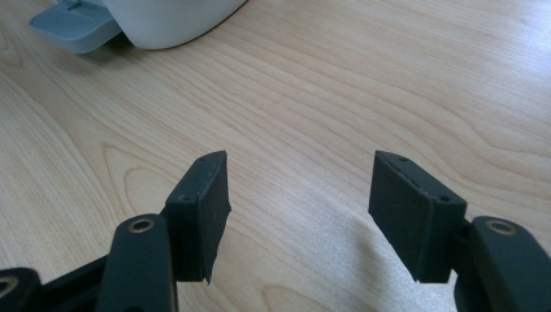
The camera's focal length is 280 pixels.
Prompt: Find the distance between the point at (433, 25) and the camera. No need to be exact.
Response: 19 cm

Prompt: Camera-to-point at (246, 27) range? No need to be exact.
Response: 22 cm

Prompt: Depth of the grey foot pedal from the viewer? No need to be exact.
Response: 20 cm

